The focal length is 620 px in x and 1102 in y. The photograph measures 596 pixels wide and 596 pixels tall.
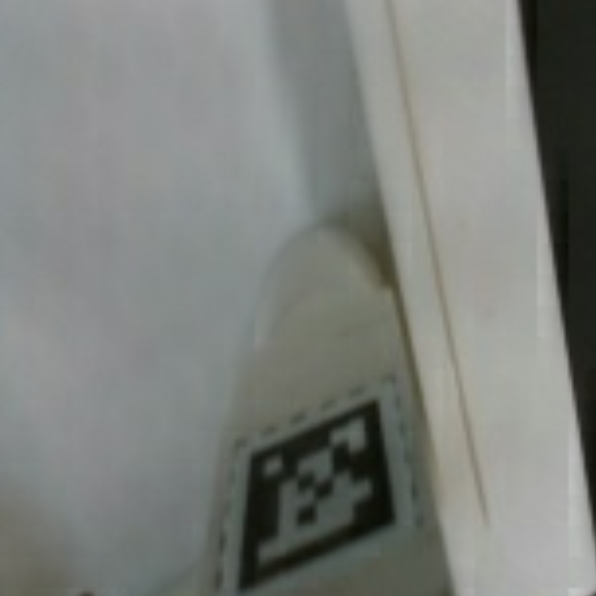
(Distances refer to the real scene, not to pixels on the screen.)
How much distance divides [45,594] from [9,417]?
2.9 cm

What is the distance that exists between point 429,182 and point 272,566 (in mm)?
56

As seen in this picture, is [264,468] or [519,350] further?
[519,350]

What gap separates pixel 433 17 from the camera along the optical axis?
0.11 meters

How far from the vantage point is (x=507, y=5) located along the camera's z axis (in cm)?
11.0

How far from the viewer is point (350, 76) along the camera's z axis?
0.454ft

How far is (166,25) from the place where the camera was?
13.6 centimetres

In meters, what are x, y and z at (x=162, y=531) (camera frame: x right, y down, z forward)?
(-0.035, 0.034, 0.160)

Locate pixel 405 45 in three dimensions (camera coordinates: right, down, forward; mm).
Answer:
(19, -26, 112)

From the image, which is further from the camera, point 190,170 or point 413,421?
point 190,170

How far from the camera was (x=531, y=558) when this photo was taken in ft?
0.44

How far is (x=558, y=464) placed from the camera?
0.13m

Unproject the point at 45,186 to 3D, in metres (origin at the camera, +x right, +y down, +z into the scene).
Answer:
(-0.057, -0.014, 0.143)

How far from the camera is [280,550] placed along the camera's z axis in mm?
82

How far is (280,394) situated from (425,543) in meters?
0.04

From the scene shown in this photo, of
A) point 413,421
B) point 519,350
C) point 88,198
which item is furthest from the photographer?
point 88,198

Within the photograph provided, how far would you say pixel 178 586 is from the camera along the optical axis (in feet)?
0.52

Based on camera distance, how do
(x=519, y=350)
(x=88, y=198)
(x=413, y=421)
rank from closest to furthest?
(x=413, y=421) < (x=519, y=350) < (x=88, y=198)

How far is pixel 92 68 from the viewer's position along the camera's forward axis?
13.8 cm

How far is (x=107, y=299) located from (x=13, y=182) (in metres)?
0.03

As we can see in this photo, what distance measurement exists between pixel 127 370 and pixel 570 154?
10.9cm

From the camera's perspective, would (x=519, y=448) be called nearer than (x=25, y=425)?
Yes

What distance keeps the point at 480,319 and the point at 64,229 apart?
0.306 feet
